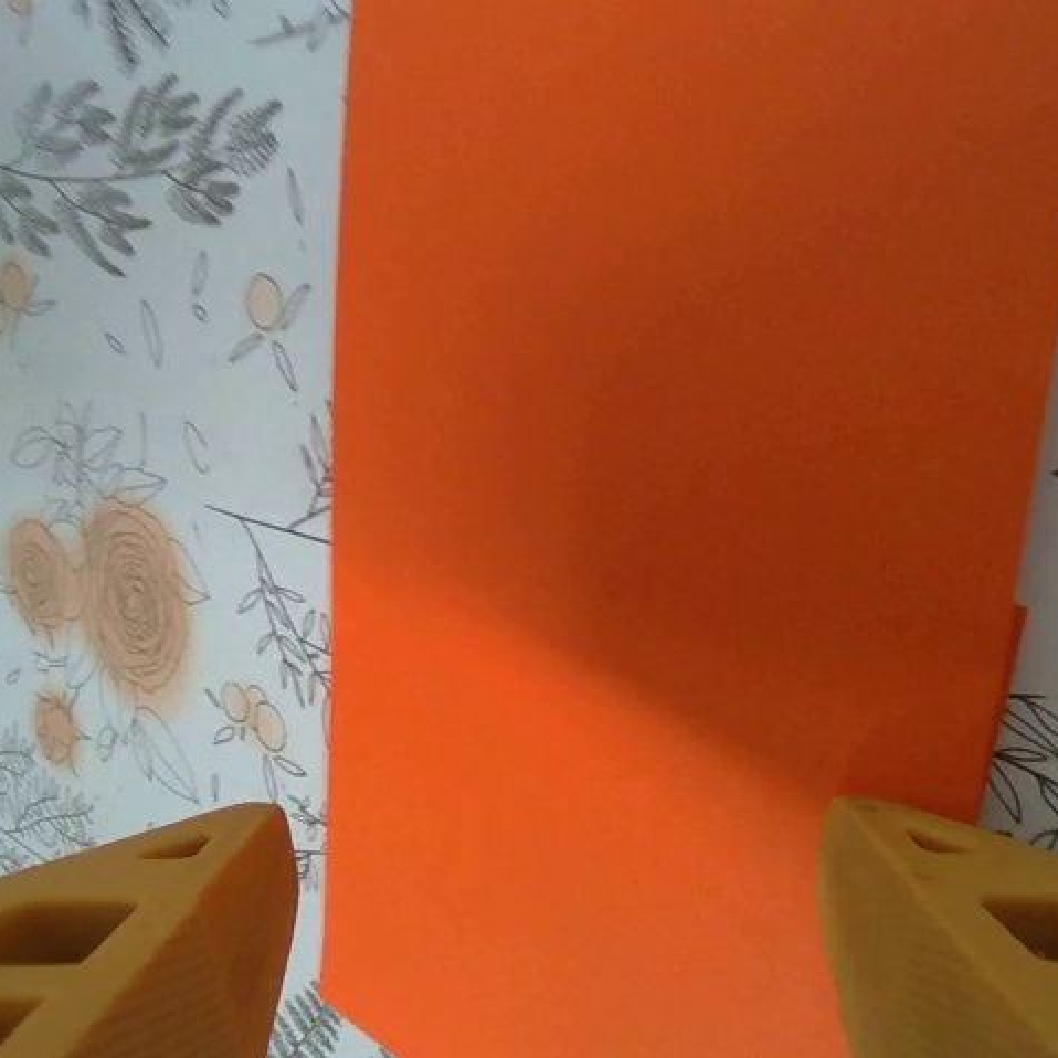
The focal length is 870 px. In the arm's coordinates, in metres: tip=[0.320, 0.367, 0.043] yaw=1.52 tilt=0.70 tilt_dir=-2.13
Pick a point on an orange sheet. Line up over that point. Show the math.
Orange sheet: at (705, 274)
Spot straight below the gripper: (668, 770)
Error right in the picture ≈ 0.005 m
Error up in the picture ≈ 0.061 m
Picture right, in the arm's axes = (cos(yaw), sin(yaw)) = (cos(1.52), sin(1.52)) = (0.051, 0.999)
Picture up, in the arm's axes = (-sin(yaw), cos(yaw)) = (-0.999, 0.051)
Move = error right × picture right + error up × picture up = 0.005 × (0.051, 0.999) + 0.061 × (-0.999, 0.051) = (-0.061, 0.008) m
Goal = tip + move = (0.320, 0.367) + (-0.061, 0.008) = (0.259, 0.375) m
Distance to move = √((-0.061)² + 0.008²) = 0.062 m
Lined up before moving (within 0.02 m)? 0.062 ≥ 0.02, so no
